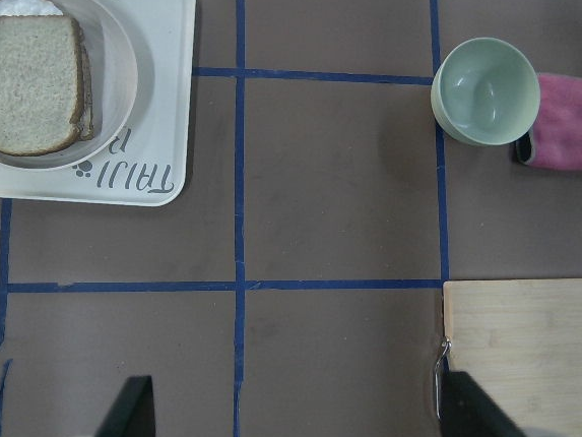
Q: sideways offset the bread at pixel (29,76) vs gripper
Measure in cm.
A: 23.8 centimeters left
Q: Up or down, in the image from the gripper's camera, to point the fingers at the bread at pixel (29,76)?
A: up
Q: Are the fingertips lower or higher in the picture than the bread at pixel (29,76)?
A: lower
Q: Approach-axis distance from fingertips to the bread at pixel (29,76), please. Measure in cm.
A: 32.2 centimeters
